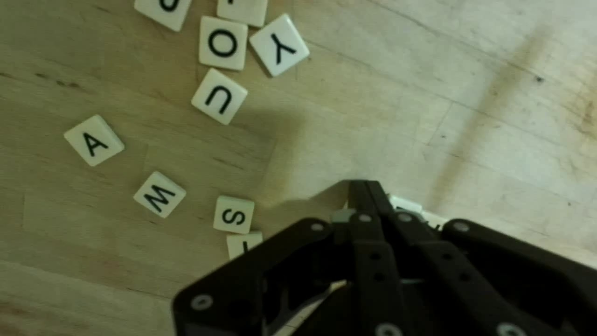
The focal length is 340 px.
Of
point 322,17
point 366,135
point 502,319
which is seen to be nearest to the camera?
point 502,319

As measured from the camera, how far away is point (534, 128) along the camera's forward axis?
0.16 meters

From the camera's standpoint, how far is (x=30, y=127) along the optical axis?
6.11 inches

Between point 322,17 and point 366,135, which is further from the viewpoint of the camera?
point 366,135

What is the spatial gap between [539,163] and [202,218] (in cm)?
17.2

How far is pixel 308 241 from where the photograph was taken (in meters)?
0.11

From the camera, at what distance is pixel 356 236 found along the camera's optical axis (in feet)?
0.37

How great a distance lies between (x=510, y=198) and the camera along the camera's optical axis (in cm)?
17.9

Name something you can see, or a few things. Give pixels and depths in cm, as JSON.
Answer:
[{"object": "tile", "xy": [94, 140], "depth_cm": 15.5}]

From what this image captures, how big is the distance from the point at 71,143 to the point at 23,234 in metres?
0.07

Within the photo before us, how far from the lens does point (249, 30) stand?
0.14m

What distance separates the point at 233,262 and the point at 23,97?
0.13m

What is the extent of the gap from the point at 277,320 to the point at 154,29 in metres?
0.12

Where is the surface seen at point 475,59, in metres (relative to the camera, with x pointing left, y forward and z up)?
(-0.076, 0.149, 0.048)

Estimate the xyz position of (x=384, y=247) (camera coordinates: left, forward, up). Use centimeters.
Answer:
(-2.5, 10.1, -2.3)

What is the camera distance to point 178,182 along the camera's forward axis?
0.553 feet

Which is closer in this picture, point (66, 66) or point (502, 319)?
point (502, 319)

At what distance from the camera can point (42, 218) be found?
17.5cm
